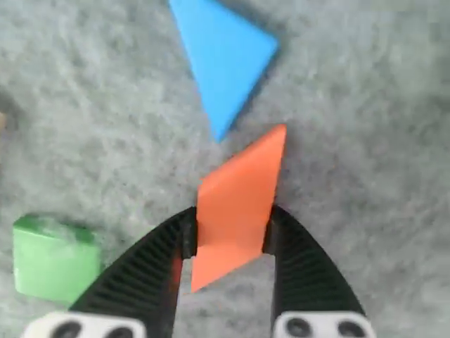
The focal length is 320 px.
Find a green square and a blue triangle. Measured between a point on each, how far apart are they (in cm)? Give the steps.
Green square: pixel (54, 268), depth ~ 12.5 cm
Blue triangle: pixel (225, 53), depth ~ 8.2 cm
Offset in the image plane ~ 9.7 cm
Depth offset = 12.5 - 8.2 = 4.3 cm
Distance = sqrt(offset in the image plane**2 + depth offset**2) = sqrt(9.7**2 + 4.3**2) = 10.6 cm
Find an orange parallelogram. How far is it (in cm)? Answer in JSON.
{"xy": [239, 196], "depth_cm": 10.5}
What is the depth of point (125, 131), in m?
0.101
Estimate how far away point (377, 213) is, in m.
0.108
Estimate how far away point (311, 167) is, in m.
0.102
